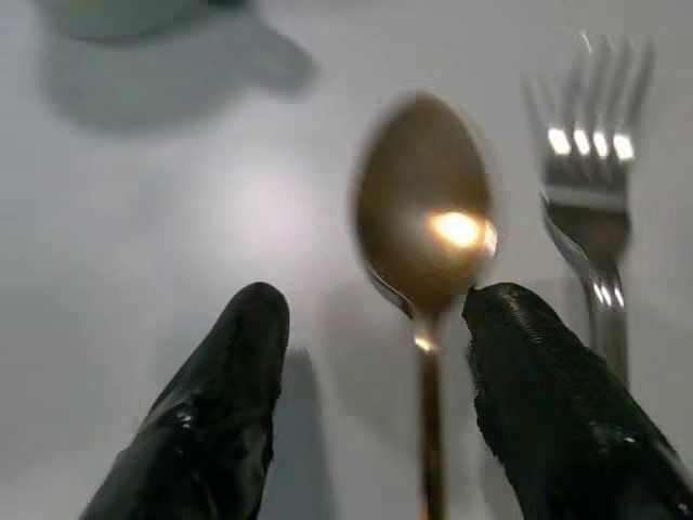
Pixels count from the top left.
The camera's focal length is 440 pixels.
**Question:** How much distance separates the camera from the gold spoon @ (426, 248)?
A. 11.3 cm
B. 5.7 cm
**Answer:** A

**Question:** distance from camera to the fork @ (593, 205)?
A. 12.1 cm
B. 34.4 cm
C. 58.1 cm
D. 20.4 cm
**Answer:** A

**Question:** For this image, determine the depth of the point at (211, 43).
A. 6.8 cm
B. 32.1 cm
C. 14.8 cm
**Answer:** C

